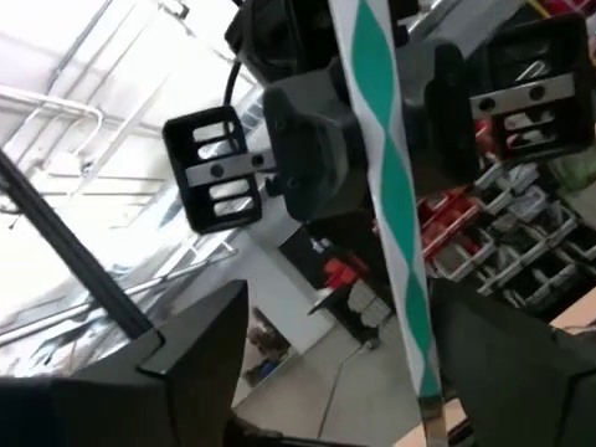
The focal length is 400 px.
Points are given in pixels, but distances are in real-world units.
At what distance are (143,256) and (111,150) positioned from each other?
1.778 m

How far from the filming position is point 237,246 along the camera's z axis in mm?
5050

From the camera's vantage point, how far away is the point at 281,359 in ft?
16.148

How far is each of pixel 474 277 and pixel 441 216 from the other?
367 mm

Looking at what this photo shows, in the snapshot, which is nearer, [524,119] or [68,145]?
[524,119]

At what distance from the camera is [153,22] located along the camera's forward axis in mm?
2826

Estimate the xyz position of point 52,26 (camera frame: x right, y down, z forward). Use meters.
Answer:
(-1.478, -1.186, 2.395)

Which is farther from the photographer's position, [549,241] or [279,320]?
[279,320]

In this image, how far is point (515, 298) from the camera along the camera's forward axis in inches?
80.17

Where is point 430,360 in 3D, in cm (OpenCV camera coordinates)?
(3.5, 3.6, 10.4)

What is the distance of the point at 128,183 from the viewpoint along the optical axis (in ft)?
12.970

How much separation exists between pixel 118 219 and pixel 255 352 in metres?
2.315

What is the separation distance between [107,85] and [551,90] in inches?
130.40

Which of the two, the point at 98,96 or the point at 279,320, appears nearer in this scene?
the point at 98,96

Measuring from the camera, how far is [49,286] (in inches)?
146.67

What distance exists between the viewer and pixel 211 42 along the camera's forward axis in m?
3.321

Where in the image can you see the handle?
(390, 236)

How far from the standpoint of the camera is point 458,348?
3.51 inches
